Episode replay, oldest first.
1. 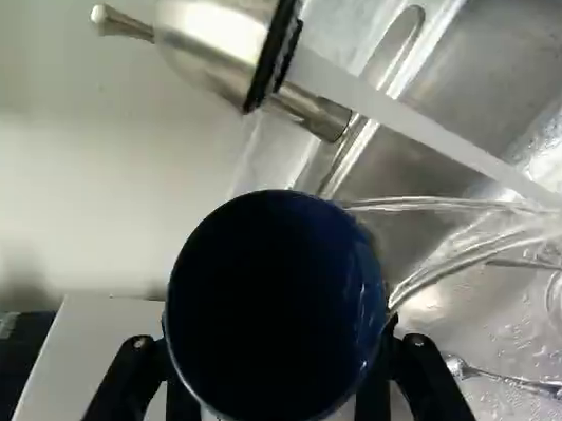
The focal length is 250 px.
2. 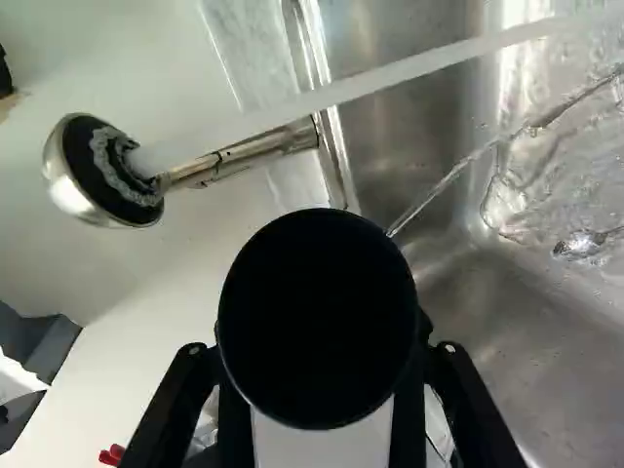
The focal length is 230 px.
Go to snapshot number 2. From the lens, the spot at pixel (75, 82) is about 0.29 m away.
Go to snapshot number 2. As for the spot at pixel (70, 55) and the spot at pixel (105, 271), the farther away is the spot at pixel (105, 271).
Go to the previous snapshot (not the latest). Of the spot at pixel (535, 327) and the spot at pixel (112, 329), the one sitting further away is the spot at pixel (112, 329).
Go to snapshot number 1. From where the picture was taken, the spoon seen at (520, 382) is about 0.28 m away.
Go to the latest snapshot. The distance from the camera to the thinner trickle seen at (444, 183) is 0.36 m.
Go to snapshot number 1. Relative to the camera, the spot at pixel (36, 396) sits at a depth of 0.33 m.
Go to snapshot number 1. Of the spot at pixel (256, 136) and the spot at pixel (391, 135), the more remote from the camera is the spot at pixel (256, 136).
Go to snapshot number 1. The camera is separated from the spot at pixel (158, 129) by 0.39 m.
